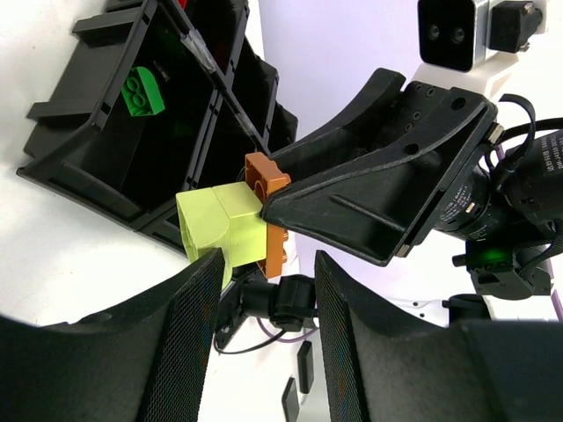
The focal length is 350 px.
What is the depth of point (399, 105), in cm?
21.1
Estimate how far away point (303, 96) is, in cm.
72.3
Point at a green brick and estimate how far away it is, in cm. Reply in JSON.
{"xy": [142, 91], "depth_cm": 34.5}
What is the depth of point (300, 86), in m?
0.717
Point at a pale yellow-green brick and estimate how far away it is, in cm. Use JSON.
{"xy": [215, 227], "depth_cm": 16.0}
